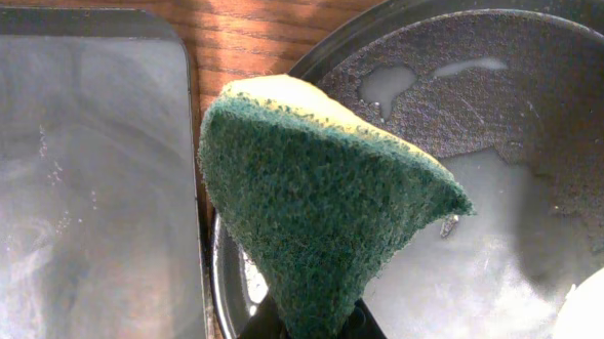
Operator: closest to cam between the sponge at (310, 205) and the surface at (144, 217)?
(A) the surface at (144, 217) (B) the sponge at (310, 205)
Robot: (B)
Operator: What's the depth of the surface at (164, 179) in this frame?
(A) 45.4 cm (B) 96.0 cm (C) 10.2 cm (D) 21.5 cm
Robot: (D)
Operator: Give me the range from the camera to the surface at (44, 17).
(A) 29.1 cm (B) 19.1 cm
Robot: (B)
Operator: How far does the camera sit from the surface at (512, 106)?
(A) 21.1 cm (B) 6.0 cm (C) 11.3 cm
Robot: (A)
